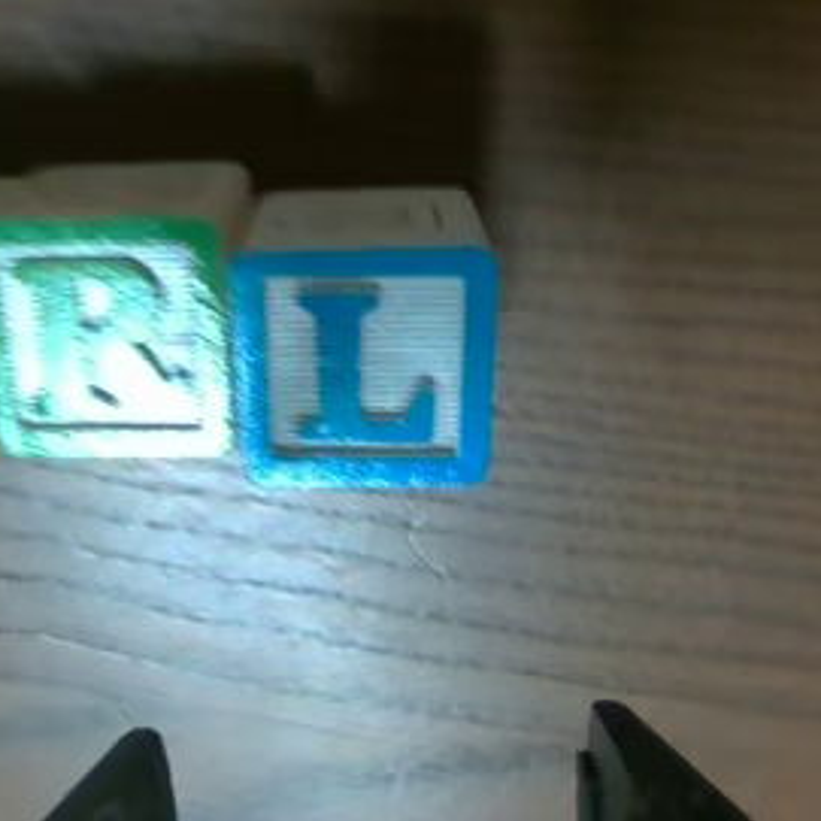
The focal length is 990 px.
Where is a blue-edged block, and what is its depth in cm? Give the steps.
Location: (365, 268)
Endpoints: (237, 339), (495, 339)
Span in the image = 495 − 237 = 258 px
Actual span ≈ 2.9 cm
Distance = focal length × actual span ÷ span in the image = 990 × 2.9 ÷ 258 = 11.1 cm
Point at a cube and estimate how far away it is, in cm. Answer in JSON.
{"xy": [95, 277], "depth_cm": 11.1}
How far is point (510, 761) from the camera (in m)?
0.181
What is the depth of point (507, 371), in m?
0.147
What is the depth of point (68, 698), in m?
0.177
